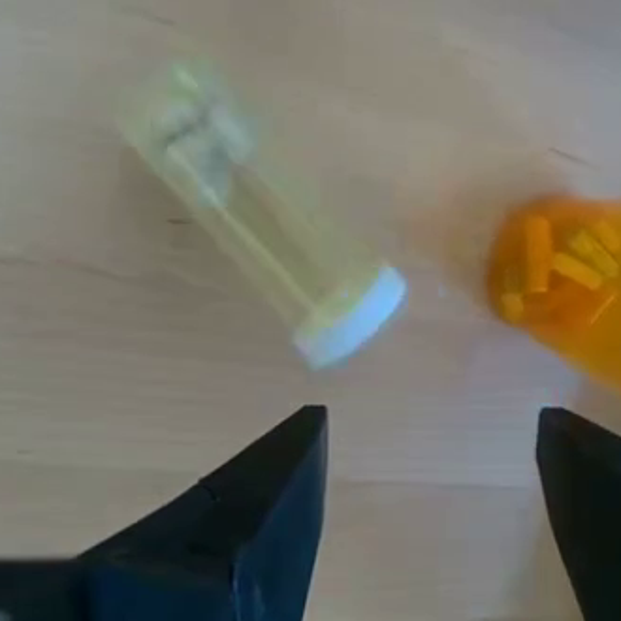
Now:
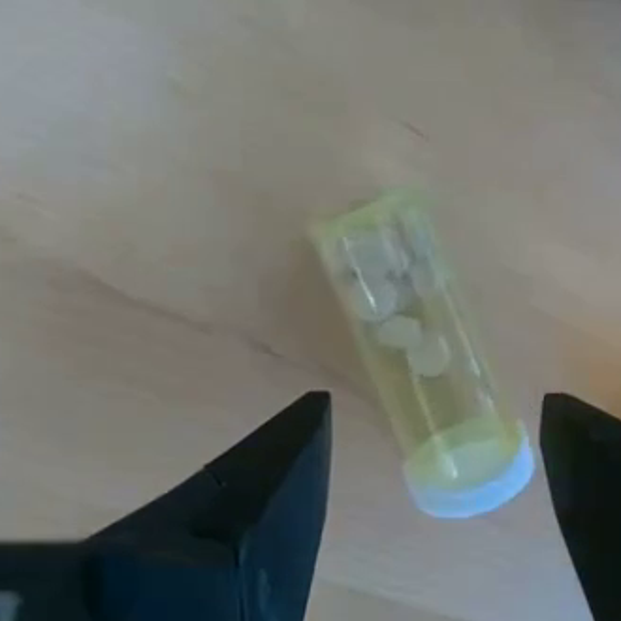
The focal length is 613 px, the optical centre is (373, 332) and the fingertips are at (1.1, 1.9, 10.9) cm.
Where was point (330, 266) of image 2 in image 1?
[150, 161]
